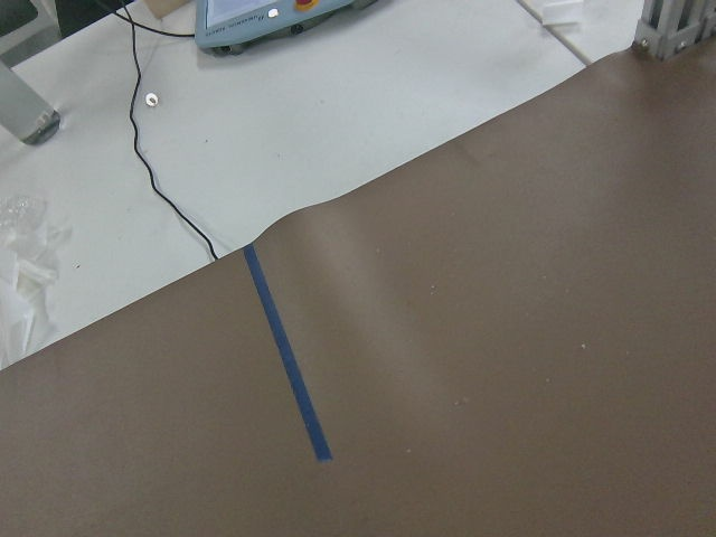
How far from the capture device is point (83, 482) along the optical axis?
0.385m

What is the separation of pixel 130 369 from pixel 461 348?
0.263m

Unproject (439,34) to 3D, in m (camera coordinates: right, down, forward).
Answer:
(0.101, -0.298, 0.652)

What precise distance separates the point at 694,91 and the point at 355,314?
30.9cm

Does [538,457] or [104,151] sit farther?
[104,151]

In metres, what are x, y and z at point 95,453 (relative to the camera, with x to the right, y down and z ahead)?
(-0.199, 0.138, 0.393)

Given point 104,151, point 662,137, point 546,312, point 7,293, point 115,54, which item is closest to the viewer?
point 546,312

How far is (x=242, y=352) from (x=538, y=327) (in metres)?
0.216

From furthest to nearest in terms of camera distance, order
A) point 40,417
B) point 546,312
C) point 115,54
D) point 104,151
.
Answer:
point 115,54
point 104,151
point 40,417
point 546,312

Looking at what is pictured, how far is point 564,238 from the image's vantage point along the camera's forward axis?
0.368 metres

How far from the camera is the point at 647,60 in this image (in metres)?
0.417

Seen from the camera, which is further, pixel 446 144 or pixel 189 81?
pixel 189 81

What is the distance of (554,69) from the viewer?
1.887 feet

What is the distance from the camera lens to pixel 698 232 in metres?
0.345

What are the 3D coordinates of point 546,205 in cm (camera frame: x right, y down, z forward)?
(13.9, -4.9, 38.4)

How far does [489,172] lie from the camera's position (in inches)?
16.14

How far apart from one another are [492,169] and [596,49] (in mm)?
277

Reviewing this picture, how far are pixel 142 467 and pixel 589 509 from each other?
0.299 meters

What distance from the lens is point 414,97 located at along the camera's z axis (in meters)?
0.611

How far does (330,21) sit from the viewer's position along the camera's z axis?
719mm

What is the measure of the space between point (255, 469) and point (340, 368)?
0.290 ft

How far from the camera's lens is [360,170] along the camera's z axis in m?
0.579

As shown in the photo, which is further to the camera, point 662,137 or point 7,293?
point 7,293
